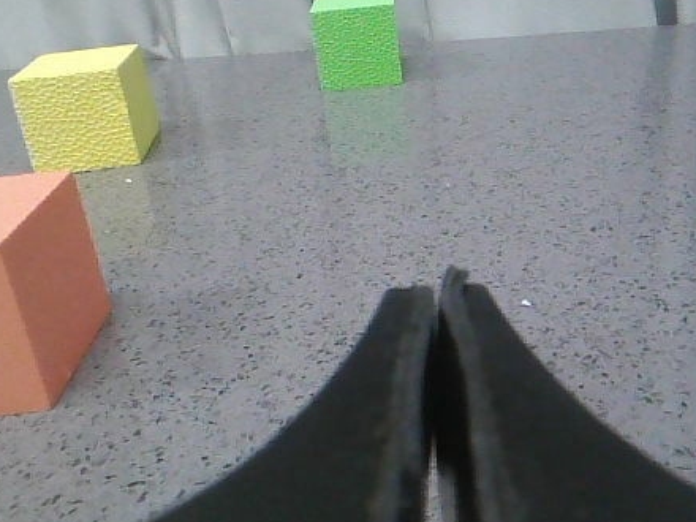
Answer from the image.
- range to the yellow cube @ (83, 103): 44.6 cm
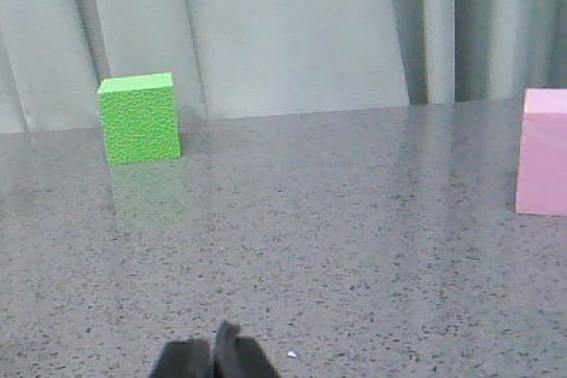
- range to the green cube: 55.3 cm
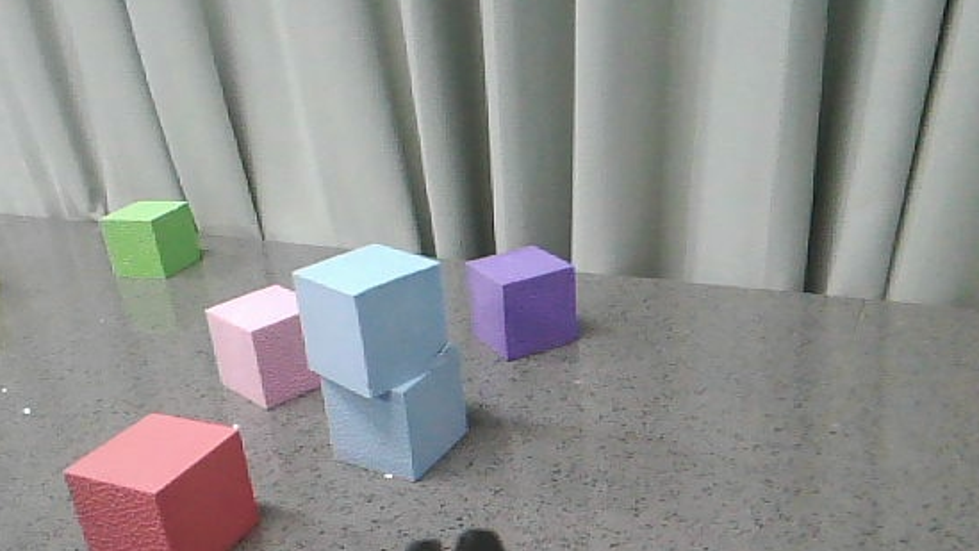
- range to the green cube @ (152, 236): 84.2 cm
